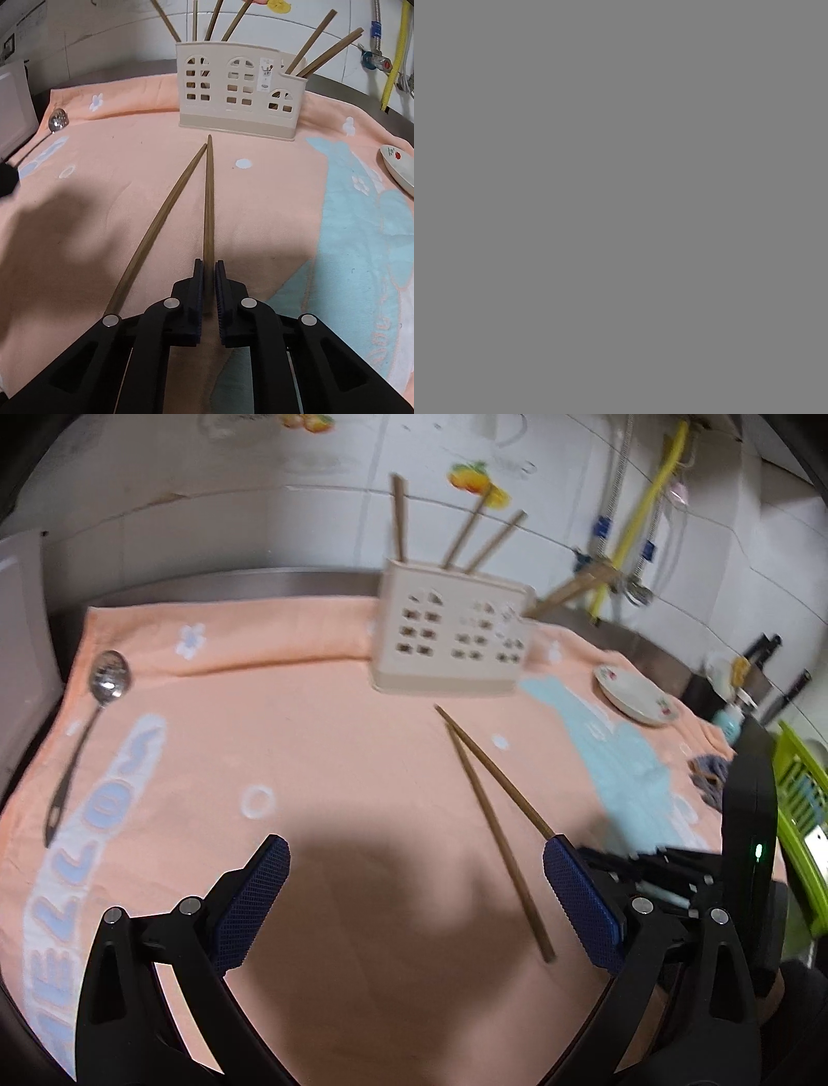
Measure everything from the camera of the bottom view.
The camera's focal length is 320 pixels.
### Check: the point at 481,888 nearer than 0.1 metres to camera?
no

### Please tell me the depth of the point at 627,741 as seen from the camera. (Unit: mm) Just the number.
390

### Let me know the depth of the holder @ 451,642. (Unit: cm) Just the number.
32.9

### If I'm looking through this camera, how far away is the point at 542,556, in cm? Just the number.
42.3

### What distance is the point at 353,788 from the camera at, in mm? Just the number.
235

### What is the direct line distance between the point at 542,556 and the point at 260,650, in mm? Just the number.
446

